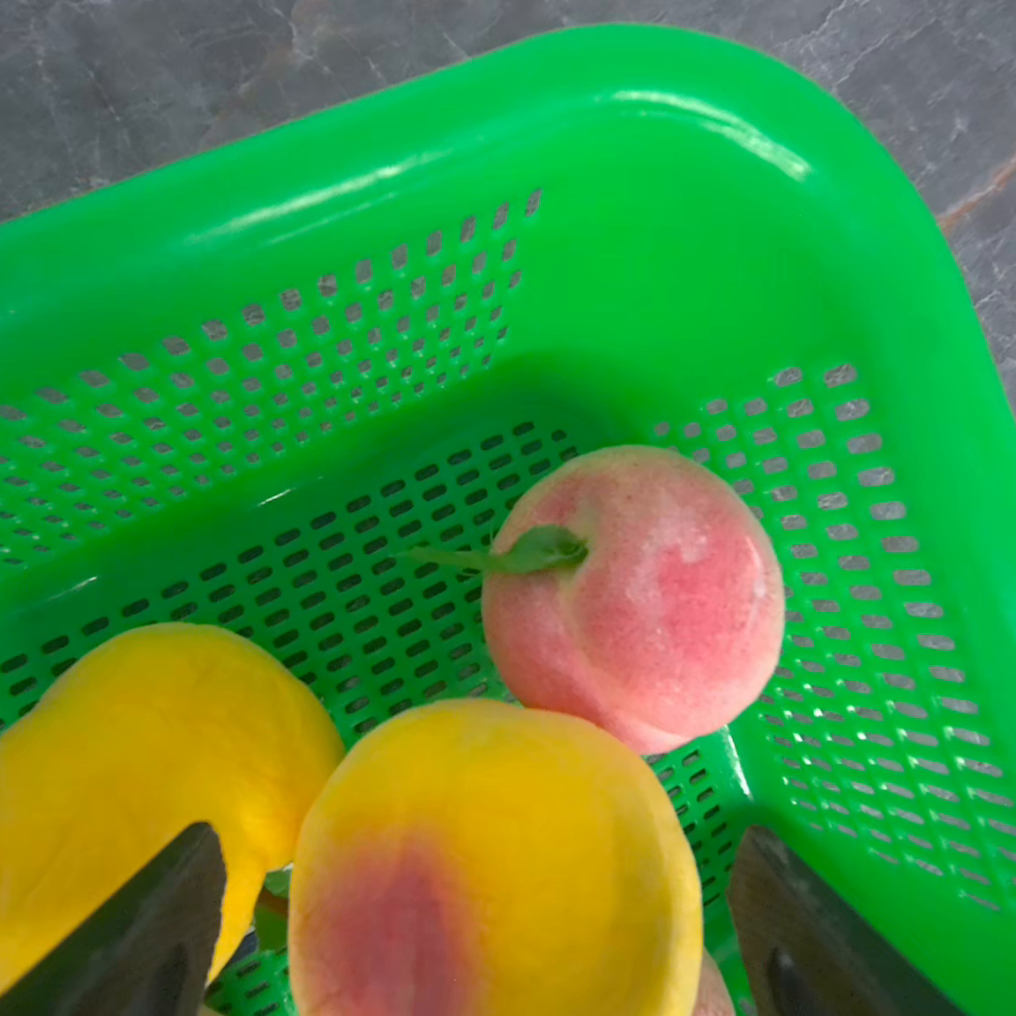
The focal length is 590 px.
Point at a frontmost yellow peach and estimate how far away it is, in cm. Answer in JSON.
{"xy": [499, 901], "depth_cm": 8.6}
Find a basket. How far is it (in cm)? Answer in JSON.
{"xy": [258, 369], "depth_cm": 12.3}
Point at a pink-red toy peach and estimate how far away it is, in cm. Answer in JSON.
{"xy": [635, 637], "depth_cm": 12.2}
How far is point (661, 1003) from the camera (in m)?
0.088
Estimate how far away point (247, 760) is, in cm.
12.1
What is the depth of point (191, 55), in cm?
17.8
